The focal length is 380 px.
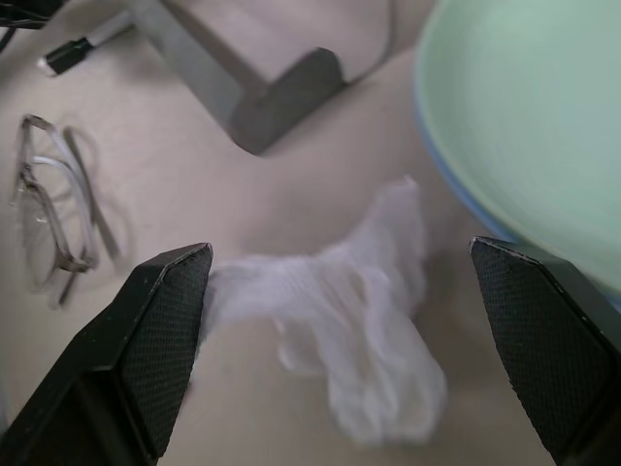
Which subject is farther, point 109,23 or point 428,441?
point 109,23

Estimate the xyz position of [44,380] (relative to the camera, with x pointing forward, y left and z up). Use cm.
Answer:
(5.6, 3.8, -2.2)

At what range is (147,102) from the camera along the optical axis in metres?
0.238

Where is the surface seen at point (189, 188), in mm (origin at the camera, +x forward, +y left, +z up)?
(191, 57, 21)

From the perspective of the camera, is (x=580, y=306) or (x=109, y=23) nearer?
(x=580, y=306)

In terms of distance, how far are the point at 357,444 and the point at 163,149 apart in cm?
17.5

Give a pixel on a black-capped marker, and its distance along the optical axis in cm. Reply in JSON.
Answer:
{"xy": [86, 48], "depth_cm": 28.2}

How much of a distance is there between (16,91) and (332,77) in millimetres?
272

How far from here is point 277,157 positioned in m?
0.180

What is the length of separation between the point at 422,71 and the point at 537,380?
0.366 feet

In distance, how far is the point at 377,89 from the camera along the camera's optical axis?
0.584 ft

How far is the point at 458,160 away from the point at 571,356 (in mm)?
78

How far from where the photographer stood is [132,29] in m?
0.287

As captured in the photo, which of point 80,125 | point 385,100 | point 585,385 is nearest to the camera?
point 585,385

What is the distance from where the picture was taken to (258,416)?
0.391ft

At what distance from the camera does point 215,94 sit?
0.175 m

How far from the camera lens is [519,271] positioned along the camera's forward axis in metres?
0.078

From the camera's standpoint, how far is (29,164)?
24.6 centimetres
